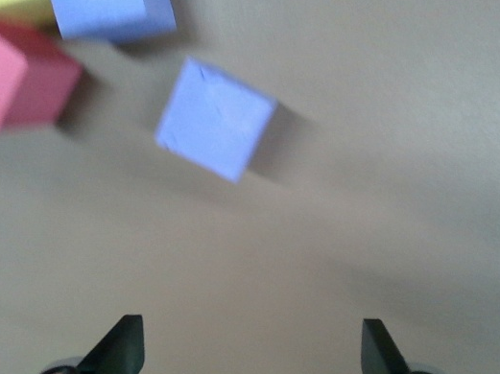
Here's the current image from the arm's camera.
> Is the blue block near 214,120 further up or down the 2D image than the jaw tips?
Up.
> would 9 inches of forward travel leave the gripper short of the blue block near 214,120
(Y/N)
N.
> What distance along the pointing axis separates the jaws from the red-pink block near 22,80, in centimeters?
9.9 centimeters.
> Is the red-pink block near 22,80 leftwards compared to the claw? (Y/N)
Y.
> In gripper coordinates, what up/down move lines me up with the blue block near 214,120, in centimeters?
Up: 10.5 centimeters.
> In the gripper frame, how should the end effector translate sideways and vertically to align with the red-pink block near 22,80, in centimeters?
Left: 16.3 centimeters, up: 13.4 centimeters.
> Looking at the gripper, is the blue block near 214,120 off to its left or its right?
Left.
